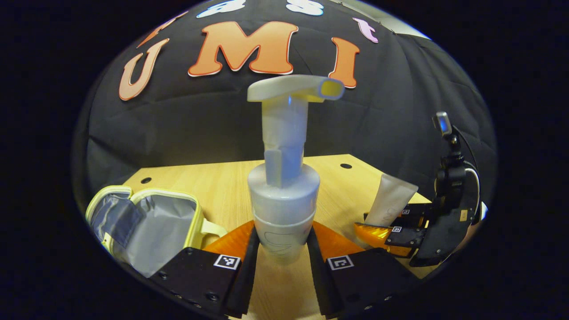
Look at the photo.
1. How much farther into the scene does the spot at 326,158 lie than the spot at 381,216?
18.9 in
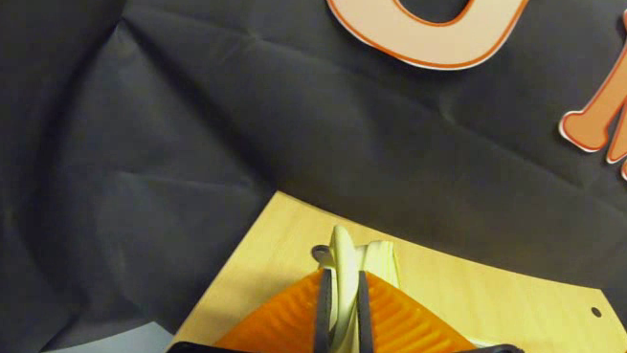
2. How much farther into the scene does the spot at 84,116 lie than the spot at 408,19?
2.7 in
